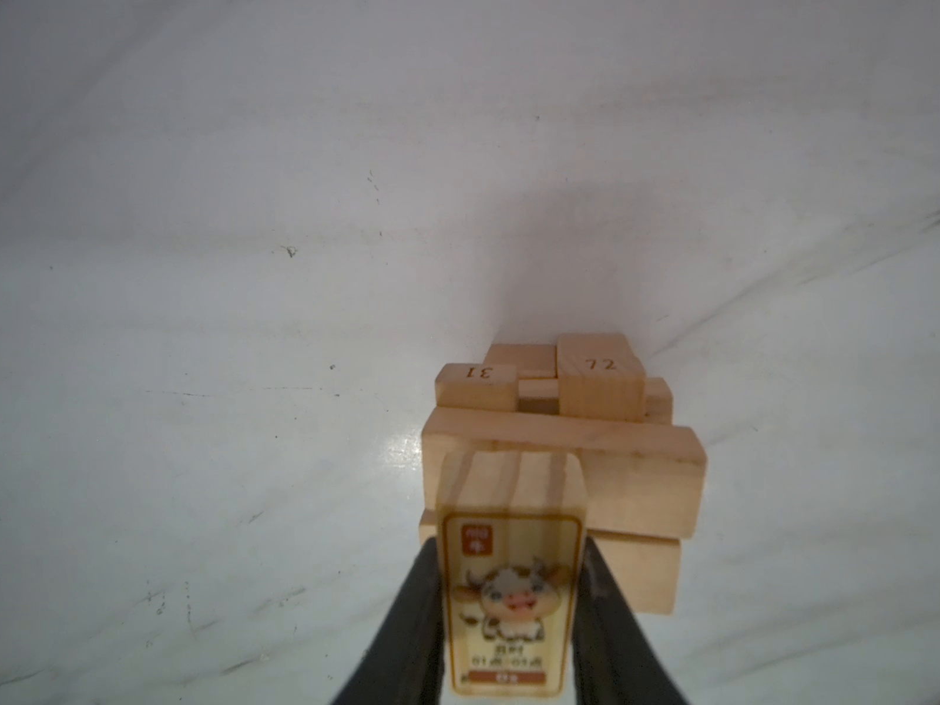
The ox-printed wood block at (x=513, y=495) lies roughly 2.8 cm from the fingertips.
